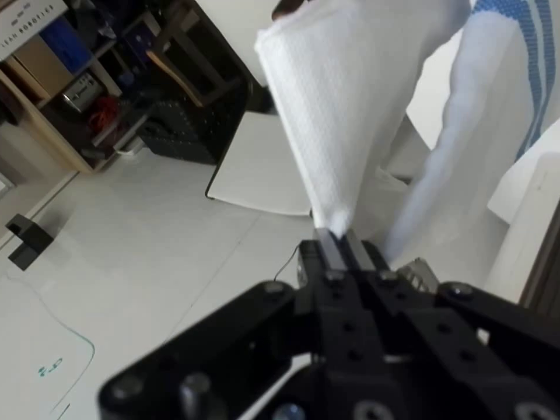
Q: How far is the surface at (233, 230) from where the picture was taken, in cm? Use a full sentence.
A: The range from the camera to the surface at (233, 230) is 122.7 cm.
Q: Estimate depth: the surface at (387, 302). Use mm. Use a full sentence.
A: The surface at (387, 302) lies at roughly 119 mm from the camera.
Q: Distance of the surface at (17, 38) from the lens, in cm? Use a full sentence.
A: Relative to the camera, the surface at (17, 38) sits at a depth of 151.8 cm.
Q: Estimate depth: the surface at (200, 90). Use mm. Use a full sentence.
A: The z-distance from the camera to the surface at (200, 90) is 1317 mm.
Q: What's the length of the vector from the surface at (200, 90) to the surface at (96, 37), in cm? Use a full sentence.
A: The actual distance between the surface at (200, 90) and the surface at (96, 37) is close to 83.1 cm.
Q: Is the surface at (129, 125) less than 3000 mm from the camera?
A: Yes
